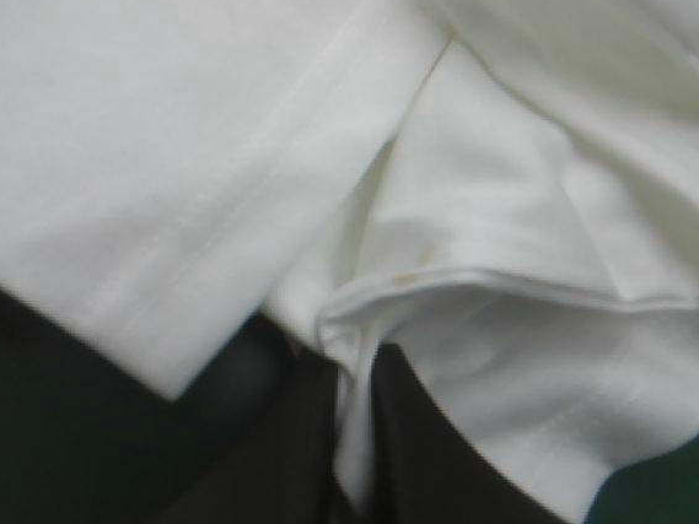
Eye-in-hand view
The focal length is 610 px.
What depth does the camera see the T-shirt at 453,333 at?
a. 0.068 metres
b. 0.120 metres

b

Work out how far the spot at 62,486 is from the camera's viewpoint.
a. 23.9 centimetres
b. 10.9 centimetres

b

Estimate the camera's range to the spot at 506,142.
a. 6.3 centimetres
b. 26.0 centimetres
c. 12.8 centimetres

c

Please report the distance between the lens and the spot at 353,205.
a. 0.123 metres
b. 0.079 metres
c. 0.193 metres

a

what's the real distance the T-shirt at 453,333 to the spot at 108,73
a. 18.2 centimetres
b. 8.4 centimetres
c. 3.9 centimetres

b

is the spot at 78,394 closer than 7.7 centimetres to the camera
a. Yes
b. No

b

